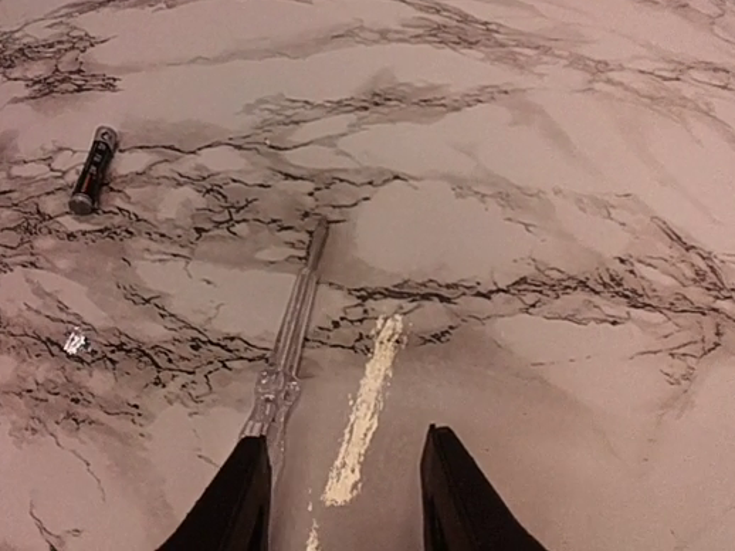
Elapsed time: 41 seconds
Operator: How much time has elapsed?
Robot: 41 seconds have elapsed.
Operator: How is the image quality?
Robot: Dim, slightly grainy, with a pinkish tint.
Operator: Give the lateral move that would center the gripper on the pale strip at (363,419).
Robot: Right by 0.6cm
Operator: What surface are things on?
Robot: They are on a marble-look surface.
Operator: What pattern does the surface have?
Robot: It has dark, branching veins on a paler background.
